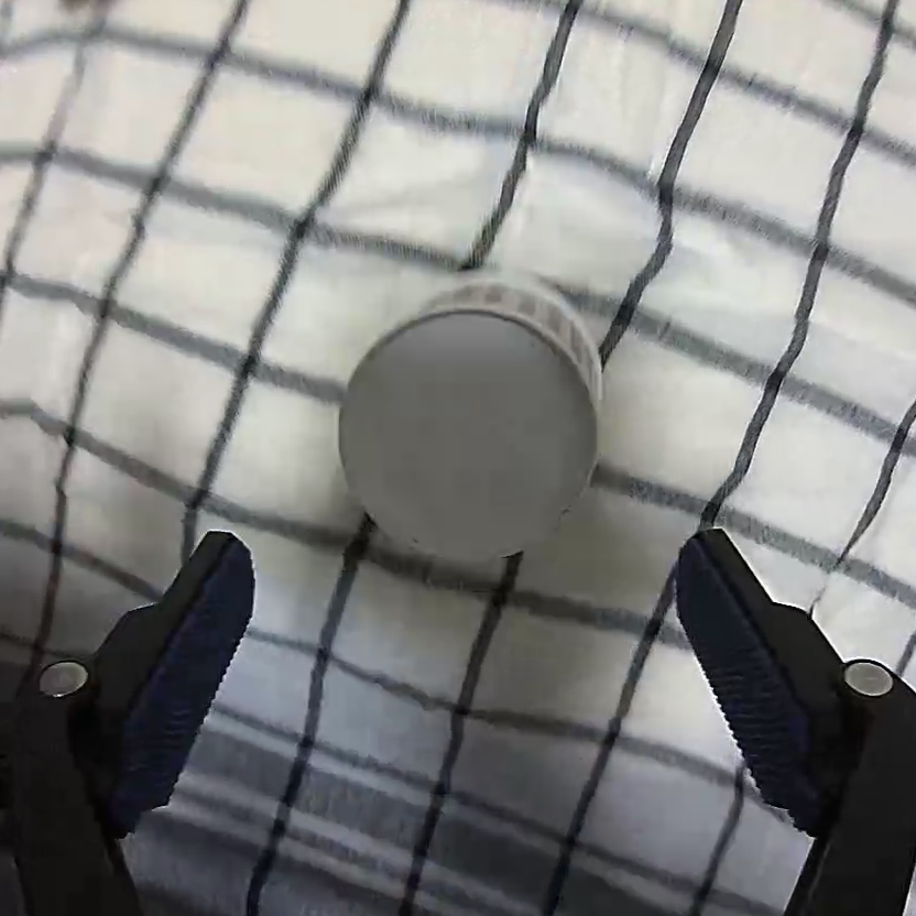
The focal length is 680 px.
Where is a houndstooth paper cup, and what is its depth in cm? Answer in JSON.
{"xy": [471, 422], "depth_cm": 13.1}
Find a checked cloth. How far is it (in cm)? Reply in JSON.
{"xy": [235, 224], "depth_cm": 22.4}
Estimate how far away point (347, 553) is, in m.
0.231
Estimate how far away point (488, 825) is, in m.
0.235
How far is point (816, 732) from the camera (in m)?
0.062
